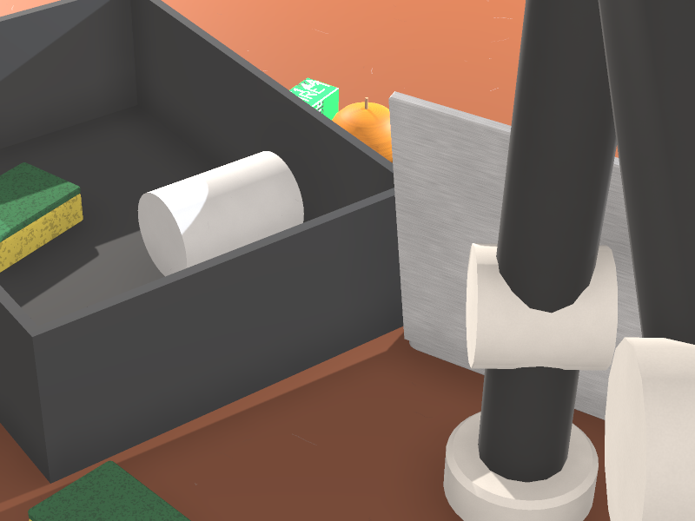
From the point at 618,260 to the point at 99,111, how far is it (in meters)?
0.588

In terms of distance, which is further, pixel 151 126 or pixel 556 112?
pixel 151 126

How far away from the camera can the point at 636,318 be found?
96.9cm

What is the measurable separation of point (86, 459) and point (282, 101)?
12.92 inches

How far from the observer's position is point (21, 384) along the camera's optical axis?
0.971 metres

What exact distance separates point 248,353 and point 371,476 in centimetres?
12.1

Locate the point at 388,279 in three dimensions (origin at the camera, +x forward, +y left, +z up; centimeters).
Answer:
(109.8, -2.9, -1.3)

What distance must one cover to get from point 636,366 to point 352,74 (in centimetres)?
98.0

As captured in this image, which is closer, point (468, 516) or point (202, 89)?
point (468, 516)

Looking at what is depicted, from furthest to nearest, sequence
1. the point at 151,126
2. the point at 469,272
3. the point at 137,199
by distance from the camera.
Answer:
the point at 151,126 > the point at 137,199 > the point at 469,272

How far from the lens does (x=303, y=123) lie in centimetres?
115.9

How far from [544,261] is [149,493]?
0.927ft

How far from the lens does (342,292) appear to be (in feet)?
3.524

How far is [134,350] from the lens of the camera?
3.210ft

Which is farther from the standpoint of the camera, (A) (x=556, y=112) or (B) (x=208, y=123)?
(B) (x=208, y=123)

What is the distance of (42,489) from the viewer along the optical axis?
98.6cm

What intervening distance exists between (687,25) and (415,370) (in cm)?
56.5

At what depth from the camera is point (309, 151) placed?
116.6 centimetres

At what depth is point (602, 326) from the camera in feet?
2.862

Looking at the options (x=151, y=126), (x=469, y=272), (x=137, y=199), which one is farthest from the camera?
(x=151, y=126)

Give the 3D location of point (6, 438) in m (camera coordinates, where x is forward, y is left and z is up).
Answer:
(1.025, 0.227, -0.119)

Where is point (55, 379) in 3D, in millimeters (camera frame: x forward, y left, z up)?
(949, 181, -74)

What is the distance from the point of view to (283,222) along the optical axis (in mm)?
1154
